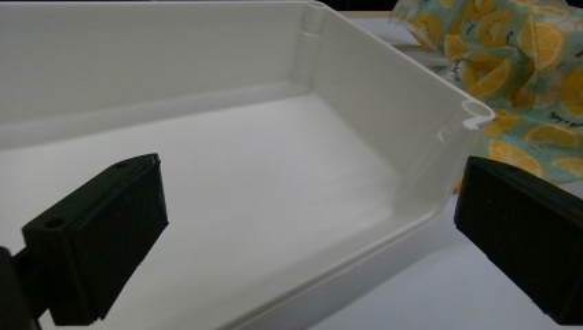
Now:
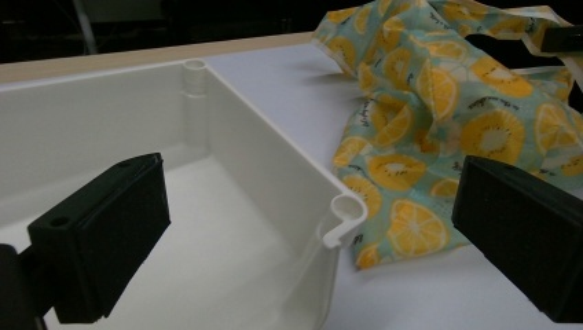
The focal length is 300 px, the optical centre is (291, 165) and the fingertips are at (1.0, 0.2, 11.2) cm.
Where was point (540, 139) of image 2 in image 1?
out of view
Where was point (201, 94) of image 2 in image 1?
[316, 33]
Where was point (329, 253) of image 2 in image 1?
[467, 135]
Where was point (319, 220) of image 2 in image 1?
[439, 129]
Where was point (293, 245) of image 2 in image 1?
[397, 165]
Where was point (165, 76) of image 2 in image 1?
[286, 13]
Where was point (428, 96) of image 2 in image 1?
[530, 49]
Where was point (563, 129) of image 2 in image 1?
out of view
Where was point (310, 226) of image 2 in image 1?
[424, 139]
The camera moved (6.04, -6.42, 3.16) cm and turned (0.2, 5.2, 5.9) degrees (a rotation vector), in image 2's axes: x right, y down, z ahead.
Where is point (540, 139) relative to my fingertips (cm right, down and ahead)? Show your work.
Match in image 1: out of view, so can't triangulate
Estimated depth ≈ 21.9 cm
Right of the camera ≈ 18.4 cm
Down from the camera ≈ -1.9 cm
From the fingertips = (right, down, depth) − fingertips = (18.4, -1.9, 21.9) − (1.0, 0.2, 11.2) = (17.4, -2.1, 10.7) cm
Would the fingertips close on that exact spot? no
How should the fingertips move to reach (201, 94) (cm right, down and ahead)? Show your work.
Match in image 1: (316, 33)
Lens distortion: small
Without the rotation = (316, 33) rotated by (-0.2, -5.2, -5.9) degrees = (275, 34)
Shift in x = 275 − 201 = 74 px
Pixels from centre = 275 − 291 = -16 px
Depth = (focal length × move right − pixels from centre × move ahead) ÷ shift = (300 × 6.04 − (-16) × 3.16) ÷ 74 = (1812 − (-50.56)) ÷ 74 = 1862.56 ÷ 74 = 25.2 cm
Right of the camera = (x − centre x) × depth ÷ focal length = (201 − 291) × 25.2 ÷ 300 = -7.6 cm
Down from the camera = (y − centre y) × depth ÷ focal length = (94 − 165) × 25.2 ÷ 300 = -6.0 cm
From the fingertips = (right, down, depth) − fingertips = (-7.6, -6.0, 25.2) − (1.0, 0.2, 11.2) = (-8.6, -6.2, 14.0) cm
Would the fingertips close on that exact spot? no
